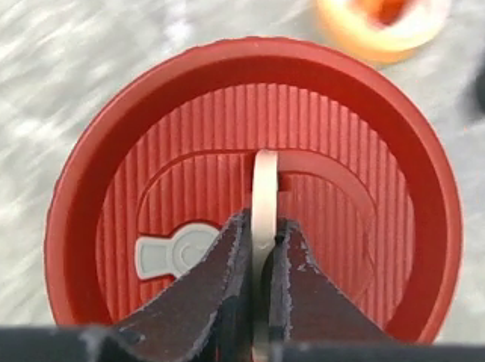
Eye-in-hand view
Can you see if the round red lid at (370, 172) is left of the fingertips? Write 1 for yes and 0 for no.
0

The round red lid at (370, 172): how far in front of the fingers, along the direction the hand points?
2.1 cm

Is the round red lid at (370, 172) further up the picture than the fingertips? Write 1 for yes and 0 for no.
1

